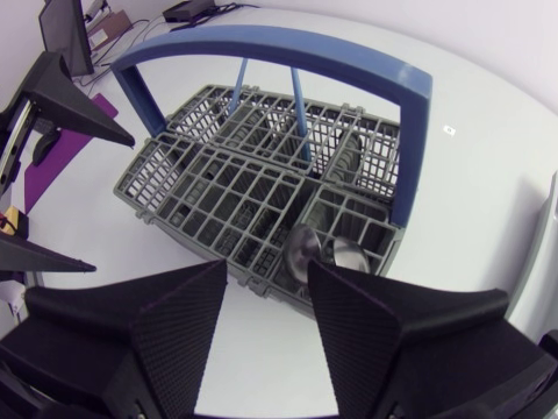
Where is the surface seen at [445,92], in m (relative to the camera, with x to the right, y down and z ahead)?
(0.283, -0.191, 0.348)

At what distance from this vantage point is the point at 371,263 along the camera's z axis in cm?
13.8

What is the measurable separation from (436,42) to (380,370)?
0.644 metres

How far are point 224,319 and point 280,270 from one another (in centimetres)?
14.4

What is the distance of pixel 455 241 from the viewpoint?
24.0 cm

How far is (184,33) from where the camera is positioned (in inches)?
4.17

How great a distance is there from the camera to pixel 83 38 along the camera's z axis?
500 millimetres

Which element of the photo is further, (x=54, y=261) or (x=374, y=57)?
(x=54, y=261)

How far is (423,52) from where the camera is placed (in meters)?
0.411

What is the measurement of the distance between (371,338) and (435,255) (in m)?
0.221

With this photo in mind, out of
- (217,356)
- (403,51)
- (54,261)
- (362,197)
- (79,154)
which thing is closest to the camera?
(54,261)

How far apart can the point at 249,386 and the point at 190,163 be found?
212 millimetres

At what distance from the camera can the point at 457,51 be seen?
404 millimetres

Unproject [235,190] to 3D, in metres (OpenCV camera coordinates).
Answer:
(-0.030, -0.013, 0.178)

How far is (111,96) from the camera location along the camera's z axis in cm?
56.8

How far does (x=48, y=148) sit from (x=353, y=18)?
2.933ft

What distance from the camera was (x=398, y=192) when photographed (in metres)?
0.118

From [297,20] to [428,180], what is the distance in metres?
0.561

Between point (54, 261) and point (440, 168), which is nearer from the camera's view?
point (54, 261)

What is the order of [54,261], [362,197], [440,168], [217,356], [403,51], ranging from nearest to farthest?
[54,261], [362,197], [217,356], [440,168], [403,51]

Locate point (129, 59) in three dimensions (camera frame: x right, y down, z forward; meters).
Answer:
(-0.096, -0.095, 0.130)

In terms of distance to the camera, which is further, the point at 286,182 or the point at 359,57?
the point at 286,182

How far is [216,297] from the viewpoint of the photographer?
105 mm
